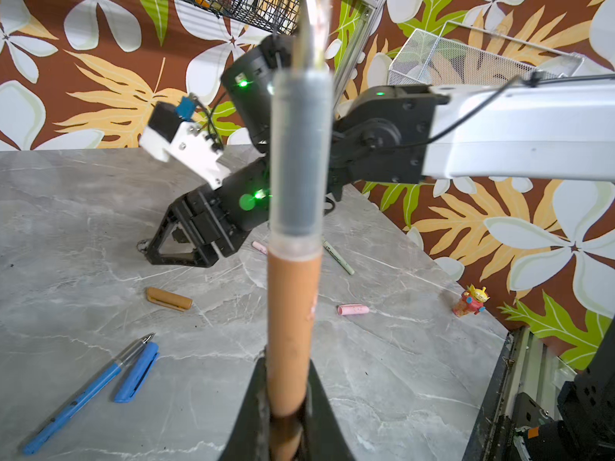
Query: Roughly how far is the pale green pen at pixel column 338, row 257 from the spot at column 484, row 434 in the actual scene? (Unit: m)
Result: Somewhere around 0.323 m.
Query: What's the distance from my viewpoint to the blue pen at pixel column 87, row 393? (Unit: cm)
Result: About 22.7 cm from the camera.
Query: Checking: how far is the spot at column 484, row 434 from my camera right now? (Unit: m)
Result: 0.406 m, roughly.
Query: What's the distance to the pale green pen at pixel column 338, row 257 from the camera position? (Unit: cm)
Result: Somewhere near 52.6 cm.
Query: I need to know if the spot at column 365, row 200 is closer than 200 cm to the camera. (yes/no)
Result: yes
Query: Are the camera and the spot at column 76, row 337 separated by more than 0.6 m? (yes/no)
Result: no
